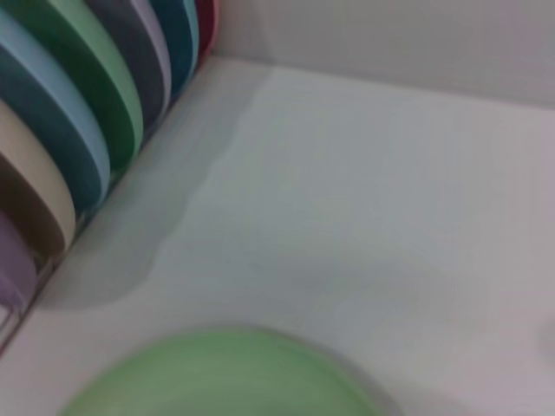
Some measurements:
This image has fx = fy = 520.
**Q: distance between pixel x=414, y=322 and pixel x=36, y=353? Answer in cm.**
Best guess: 21.2cm.

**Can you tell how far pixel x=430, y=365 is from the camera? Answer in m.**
Depth: 0.272m.

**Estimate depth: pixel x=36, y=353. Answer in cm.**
30.1cm, roughly.

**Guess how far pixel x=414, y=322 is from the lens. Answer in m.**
It's 0.284m away.

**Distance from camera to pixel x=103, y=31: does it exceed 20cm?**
Yes.

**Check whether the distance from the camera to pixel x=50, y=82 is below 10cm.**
No.

